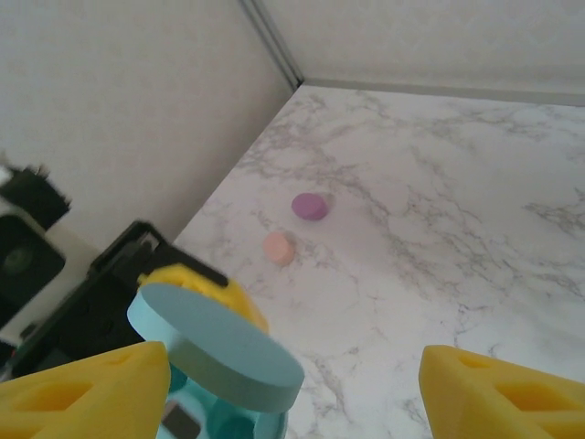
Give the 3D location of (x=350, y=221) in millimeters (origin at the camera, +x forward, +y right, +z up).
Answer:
(554, 89, 1)

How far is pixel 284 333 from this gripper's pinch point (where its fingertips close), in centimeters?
42.7

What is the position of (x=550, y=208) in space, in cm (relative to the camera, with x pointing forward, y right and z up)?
(41.8, 30.2, 1.6)

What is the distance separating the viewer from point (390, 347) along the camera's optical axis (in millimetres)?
422

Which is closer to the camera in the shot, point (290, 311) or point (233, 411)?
point (233, 411)

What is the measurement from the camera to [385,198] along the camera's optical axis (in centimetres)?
54.6

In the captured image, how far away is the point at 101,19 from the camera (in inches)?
23.40

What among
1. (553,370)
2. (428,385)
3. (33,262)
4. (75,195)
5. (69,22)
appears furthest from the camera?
(75,195)

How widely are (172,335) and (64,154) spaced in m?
0.66

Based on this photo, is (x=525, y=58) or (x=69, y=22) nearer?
(x=525, y=58)

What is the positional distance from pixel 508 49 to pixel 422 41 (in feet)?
0.43

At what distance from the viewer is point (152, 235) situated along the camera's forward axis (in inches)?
7.30

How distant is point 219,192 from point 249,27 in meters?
0.37

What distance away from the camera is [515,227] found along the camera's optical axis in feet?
1.40

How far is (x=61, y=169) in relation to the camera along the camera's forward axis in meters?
0.63

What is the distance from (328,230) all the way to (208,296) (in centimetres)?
42.6

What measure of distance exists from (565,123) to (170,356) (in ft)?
1.85

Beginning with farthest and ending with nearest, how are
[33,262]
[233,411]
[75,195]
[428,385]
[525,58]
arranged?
[75,195]
[525,58]
[33,262]
[233,411]
[428,385]

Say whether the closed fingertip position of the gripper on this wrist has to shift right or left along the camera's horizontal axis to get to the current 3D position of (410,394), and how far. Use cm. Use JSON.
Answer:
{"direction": "right", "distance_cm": 12.7}

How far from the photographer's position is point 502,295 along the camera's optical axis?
394mm

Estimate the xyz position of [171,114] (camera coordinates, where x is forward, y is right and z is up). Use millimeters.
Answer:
(730, -246, 218)

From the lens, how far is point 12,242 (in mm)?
120

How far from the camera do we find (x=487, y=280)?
16.14 inches

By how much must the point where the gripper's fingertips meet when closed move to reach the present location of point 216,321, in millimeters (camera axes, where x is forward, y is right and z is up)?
(25, -25, 3)

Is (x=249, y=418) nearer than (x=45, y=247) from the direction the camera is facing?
Yes

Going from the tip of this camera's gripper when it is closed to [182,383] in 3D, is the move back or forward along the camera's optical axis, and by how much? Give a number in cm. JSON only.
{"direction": "forward", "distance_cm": 2.3}

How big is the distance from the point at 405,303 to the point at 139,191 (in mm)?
563
